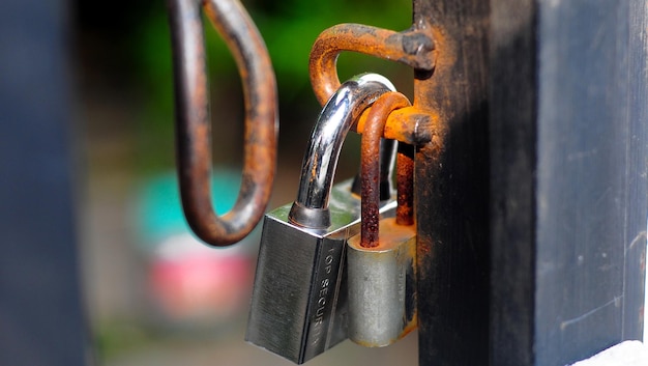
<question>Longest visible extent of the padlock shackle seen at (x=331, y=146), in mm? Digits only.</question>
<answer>44</answer>
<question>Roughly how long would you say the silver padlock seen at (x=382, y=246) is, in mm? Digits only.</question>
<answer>68</answer>
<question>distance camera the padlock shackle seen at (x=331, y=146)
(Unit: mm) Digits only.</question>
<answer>339</answer>
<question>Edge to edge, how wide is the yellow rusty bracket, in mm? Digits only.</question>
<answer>32</answer>
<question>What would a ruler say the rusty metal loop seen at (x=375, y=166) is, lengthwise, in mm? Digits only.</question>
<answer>41</answer>
